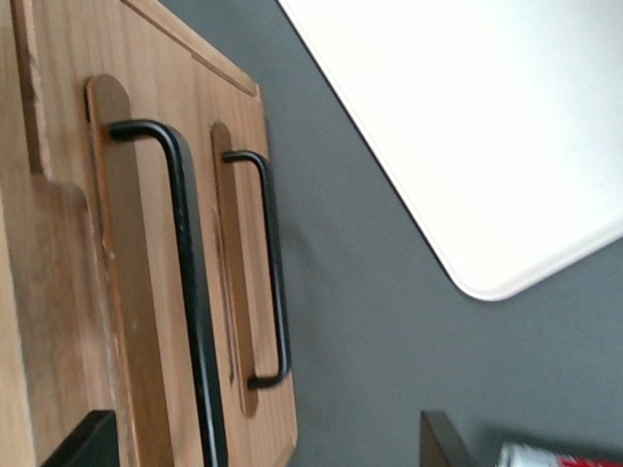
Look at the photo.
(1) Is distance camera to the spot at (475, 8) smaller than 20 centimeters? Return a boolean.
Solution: false
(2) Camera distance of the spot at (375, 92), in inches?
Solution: 18 inches
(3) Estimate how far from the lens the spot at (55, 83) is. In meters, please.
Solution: 0.19 meters
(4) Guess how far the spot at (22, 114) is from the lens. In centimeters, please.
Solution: 17 centimeters
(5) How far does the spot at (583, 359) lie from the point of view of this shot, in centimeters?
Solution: 43 centimeters
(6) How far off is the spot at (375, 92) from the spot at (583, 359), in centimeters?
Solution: 29 centimeters
